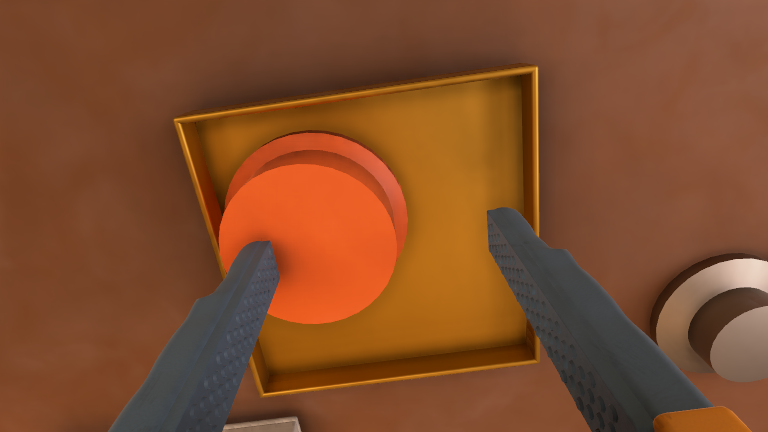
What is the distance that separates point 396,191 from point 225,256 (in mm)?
73

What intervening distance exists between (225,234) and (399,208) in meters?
0.071

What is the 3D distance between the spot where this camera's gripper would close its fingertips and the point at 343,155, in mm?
40

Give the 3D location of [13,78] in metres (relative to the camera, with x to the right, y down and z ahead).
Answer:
(-0.153, -0.057, 0.182)

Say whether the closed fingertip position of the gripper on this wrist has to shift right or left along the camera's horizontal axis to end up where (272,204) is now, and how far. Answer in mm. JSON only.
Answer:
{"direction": "left", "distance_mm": 40}

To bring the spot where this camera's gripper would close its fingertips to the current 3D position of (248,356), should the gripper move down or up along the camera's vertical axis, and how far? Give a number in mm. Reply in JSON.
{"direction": "down", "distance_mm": 30}

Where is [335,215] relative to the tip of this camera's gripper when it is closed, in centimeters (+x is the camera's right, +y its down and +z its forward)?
(-1.7, -1.1, -0.4)

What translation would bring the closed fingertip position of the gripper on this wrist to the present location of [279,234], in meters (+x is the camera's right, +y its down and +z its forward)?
(-0.038, -0.004, -0.002)

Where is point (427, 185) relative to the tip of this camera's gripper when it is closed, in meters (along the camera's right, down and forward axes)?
(0.020, -0.024, 0.027)

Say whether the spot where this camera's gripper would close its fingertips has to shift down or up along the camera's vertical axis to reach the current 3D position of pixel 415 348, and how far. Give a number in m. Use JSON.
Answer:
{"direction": "down", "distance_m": 0.057}

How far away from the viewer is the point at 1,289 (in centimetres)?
21.8

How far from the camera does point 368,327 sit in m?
0.222

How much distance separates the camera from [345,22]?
177 millimetres

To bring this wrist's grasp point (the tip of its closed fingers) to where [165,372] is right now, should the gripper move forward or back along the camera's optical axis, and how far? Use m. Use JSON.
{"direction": "back", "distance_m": 0.068}

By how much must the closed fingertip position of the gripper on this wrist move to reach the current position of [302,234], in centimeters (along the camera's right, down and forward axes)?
(-2.9, -0.4, -0.2)

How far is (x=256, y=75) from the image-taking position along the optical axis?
0.184 metres

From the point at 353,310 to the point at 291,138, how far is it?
0.074 meters

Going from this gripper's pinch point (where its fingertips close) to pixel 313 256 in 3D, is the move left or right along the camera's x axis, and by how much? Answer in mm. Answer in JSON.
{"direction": "left", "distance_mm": 26}

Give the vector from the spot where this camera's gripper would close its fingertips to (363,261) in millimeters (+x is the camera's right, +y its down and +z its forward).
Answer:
(-7, 7, 3)

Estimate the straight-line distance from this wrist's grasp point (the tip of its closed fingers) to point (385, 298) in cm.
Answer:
5.6
